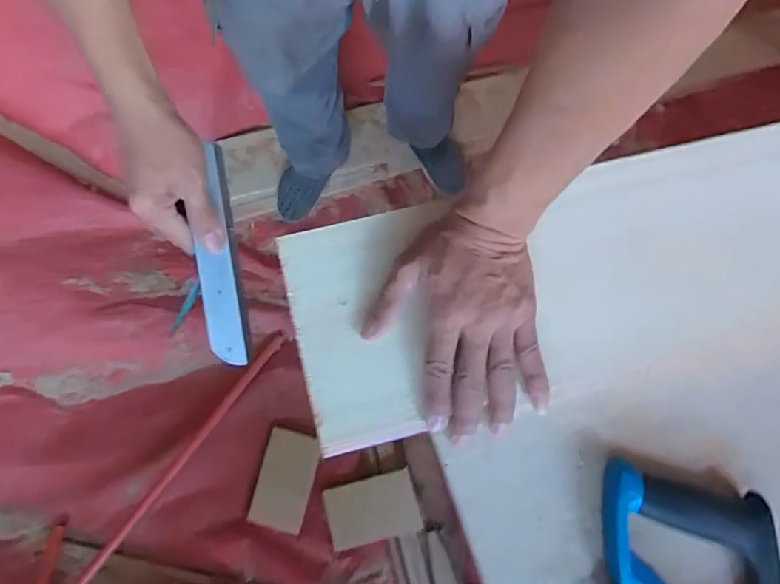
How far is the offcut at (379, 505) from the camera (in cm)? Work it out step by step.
Endpoints: (327, 523), (417, 500)
Physical size ≈ 19.4 cm
Apparent size = sqrt((417 - 327)^2 + (523 - 500)^2) = 93 px
Focal length ≈ 520 px
Depth = focal length * physical size / apparent size = 520 * 19.4 / 93 = 108.5 cm
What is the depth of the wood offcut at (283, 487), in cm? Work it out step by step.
Endpoints: (299, 432), (272, 529)
Physical size ≈ 21.6 cm
Apparent size = sqrt((299 - 272)^2 + (529 - 432)^2) = 101 px
Depth = focal length * physical size / apparent size = 520 * 21.6 / 101 = 111.2 cm
